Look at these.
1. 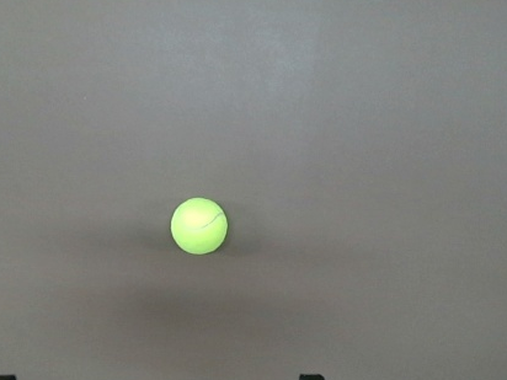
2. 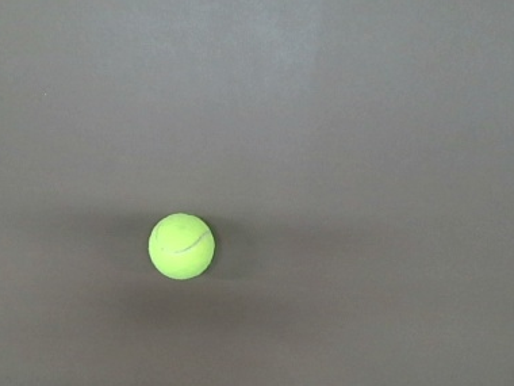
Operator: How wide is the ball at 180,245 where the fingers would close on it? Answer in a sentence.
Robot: It measures about 6.6 cm.
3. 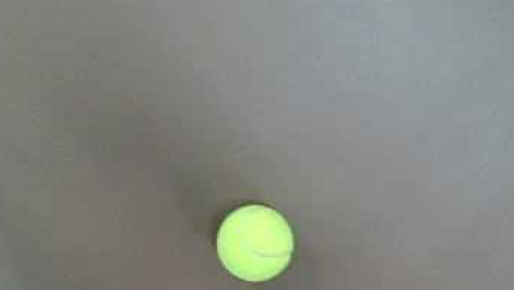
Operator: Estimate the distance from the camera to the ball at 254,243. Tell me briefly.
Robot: Roughly 49.0 cm.
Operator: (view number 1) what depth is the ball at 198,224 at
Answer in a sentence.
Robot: It's about 53.2 cm away.
